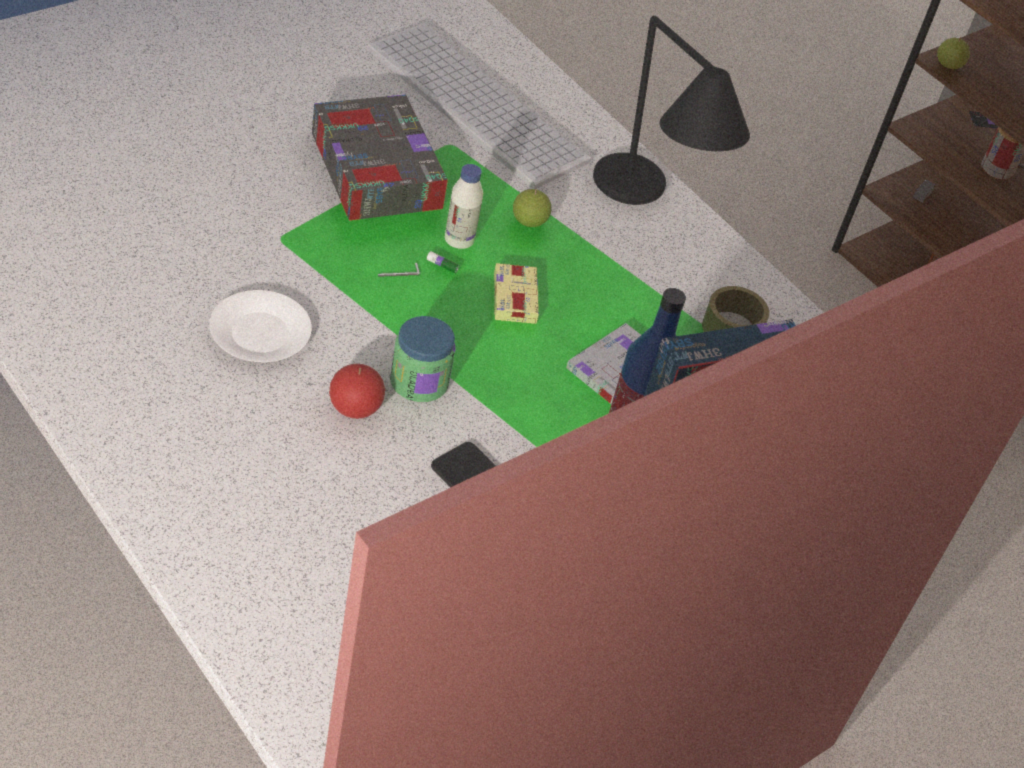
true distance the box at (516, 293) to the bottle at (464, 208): 0.5ft.
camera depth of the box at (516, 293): 8.0ft.
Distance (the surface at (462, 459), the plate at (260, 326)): 1.2ft.
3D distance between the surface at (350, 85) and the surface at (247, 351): 2.2ft.
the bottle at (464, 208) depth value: 8.1ft.
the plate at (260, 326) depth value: 7.7ft.
